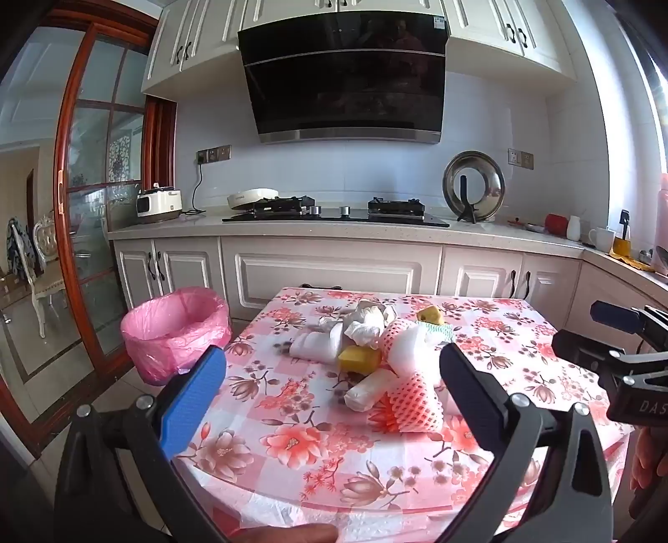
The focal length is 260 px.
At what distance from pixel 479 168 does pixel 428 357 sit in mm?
893

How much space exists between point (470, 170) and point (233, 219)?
0.963 meters

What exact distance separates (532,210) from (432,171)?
0.625 m

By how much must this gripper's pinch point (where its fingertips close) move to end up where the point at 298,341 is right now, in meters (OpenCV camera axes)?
(-0.065, 0.088, 0.336)

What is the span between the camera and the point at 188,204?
1.437 meters

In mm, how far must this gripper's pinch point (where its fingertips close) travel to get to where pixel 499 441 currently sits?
93

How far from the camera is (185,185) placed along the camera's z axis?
140.5 centimetres

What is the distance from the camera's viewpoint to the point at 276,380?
1.317 ft

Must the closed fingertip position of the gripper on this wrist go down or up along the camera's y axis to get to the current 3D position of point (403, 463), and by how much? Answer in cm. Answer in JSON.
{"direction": "down", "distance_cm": 19.6}

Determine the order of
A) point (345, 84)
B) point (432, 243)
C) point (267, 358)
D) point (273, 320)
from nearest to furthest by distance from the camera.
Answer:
point (267, 358), point (273, 320), point (432, 243), point (345, 84)

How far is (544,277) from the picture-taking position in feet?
2.183

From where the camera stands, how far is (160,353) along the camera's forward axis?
1.171 feet

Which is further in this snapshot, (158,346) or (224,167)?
(224,167)

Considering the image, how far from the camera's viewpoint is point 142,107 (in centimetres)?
105.6

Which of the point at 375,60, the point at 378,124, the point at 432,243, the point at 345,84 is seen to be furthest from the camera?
the point at 378,124

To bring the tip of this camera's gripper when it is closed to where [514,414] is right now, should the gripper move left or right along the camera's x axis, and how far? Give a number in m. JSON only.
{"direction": "right", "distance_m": 0.060}

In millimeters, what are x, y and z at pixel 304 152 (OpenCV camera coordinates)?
(-148, -636, 1231)

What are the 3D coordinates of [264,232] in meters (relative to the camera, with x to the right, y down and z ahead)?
(-0.215, -0.132, 0.775)

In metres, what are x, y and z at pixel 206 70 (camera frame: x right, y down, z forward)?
(-0.828, -1.334, 1.125)

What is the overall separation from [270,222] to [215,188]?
868mm

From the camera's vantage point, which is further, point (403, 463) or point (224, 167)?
point (224, 167)

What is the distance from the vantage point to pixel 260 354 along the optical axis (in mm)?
468

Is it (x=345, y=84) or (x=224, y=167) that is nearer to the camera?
(x=345, y=84)

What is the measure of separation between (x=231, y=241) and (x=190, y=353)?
0.519 metres

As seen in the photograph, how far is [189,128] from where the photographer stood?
128.3cm

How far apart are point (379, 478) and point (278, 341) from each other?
34.8cm

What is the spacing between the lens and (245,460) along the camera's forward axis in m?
0.247
